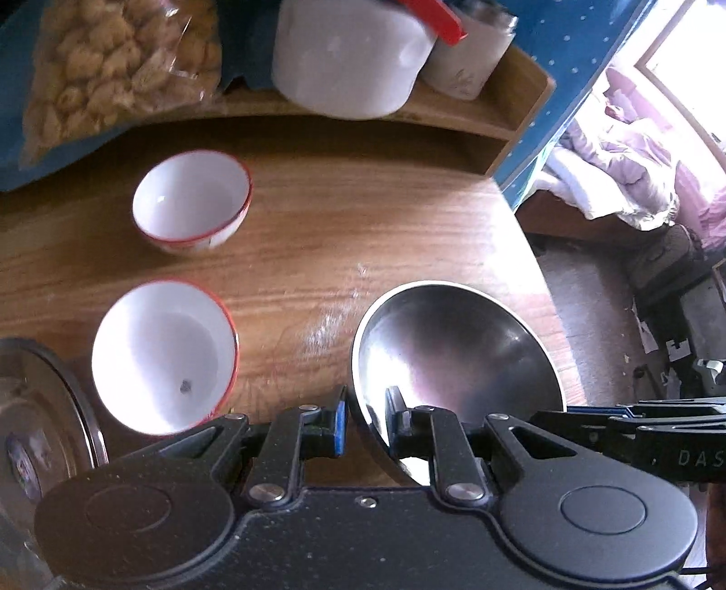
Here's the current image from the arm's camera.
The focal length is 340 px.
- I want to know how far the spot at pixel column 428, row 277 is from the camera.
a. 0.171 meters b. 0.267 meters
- b
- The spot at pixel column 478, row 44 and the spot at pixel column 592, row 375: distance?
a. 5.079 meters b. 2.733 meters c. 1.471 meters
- c
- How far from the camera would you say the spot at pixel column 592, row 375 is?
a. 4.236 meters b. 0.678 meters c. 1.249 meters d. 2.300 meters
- c
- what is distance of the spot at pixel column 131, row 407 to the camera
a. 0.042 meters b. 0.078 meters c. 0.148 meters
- c
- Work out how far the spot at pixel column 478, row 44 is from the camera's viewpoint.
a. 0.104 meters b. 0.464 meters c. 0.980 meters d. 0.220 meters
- d
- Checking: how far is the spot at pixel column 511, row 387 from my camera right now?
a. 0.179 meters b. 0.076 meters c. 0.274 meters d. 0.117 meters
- a
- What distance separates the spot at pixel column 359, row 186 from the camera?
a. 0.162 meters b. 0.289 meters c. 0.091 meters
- b
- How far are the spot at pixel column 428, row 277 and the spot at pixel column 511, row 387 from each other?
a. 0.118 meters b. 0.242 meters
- a
